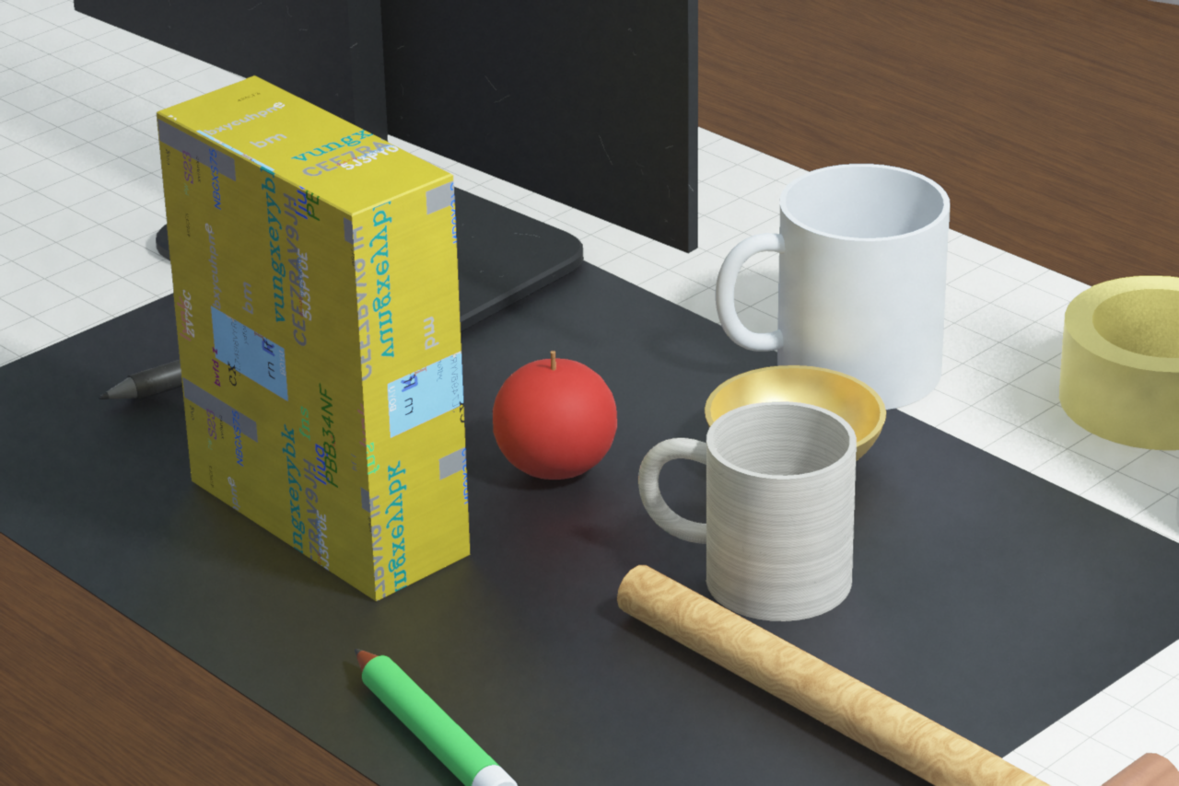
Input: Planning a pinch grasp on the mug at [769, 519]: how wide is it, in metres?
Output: 0.11 m
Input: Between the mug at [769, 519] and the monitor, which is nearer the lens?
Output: the mug
